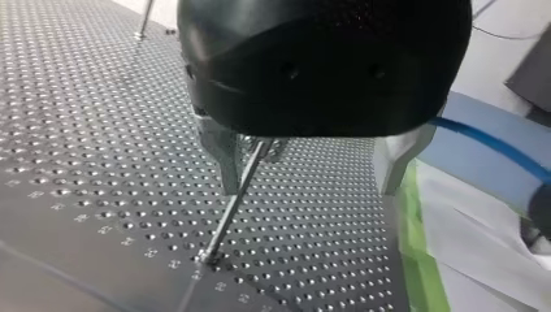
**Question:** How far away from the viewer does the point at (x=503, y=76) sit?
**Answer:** ~1.389 m.

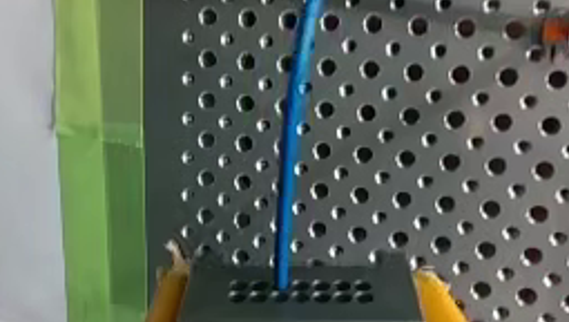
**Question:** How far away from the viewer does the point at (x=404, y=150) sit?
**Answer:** ~0.313 m.

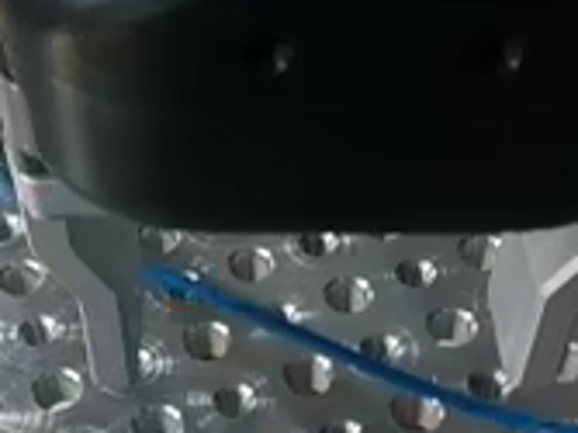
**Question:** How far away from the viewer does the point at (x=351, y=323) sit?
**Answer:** ~0.193 m.

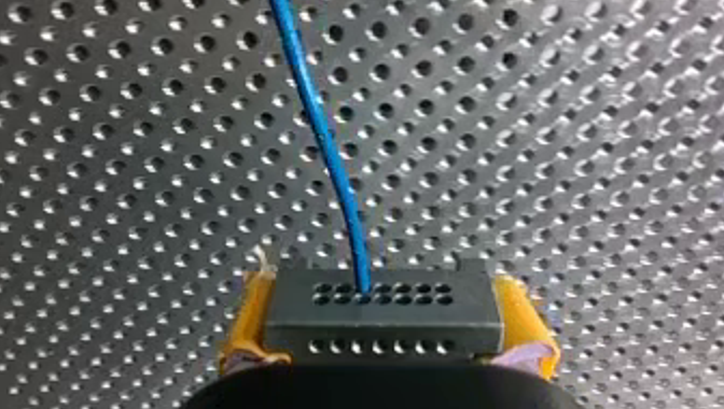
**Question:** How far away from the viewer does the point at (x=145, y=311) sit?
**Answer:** ~0.385 m.

